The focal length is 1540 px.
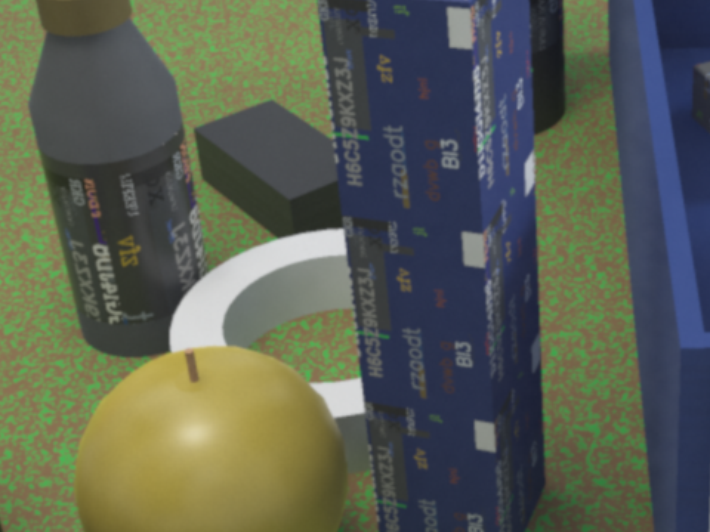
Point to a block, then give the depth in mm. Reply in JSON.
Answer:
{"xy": [272, 169], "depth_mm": 621}

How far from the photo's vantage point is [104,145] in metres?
0.517

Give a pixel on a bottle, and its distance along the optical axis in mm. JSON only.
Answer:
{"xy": [114, 163], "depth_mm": 521}

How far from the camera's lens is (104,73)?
51.1 cm

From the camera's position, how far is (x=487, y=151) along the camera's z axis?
37.8 centimetres

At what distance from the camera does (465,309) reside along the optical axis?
0.400m

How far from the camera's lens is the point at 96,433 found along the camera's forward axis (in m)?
0.432

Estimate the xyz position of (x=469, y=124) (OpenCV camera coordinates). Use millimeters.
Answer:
(27, -34, 368)

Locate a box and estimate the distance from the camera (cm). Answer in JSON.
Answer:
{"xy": [441, 232], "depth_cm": 38.9}

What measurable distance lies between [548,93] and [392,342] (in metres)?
0.281

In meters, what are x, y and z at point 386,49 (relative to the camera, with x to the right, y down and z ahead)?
(0.008, -0.052, 0.366)

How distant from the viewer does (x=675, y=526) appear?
1.227 ft

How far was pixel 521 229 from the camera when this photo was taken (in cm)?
41.7

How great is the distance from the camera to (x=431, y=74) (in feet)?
1.196
